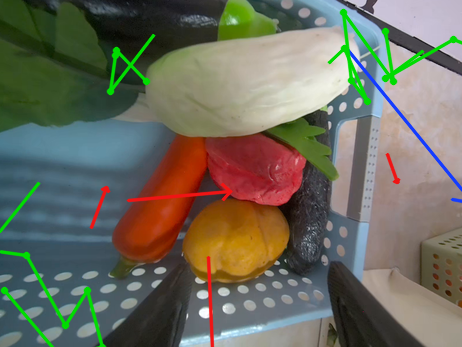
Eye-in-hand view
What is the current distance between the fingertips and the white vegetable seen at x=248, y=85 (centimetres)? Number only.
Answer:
8.6
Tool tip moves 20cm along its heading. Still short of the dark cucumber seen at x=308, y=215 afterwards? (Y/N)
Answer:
N
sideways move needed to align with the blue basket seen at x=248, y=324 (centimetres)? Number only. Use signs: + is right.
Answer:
-0.5
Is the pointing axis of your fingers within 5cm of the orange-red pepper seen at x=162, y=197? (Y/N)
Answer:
N
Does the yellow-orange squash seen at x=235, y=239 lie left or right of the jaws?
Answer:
left
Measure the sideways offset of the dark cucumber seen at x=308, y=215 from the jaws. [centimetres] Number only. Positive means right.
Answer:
4.5
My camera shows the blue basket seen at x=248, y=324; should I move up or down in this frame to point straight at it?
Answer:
down
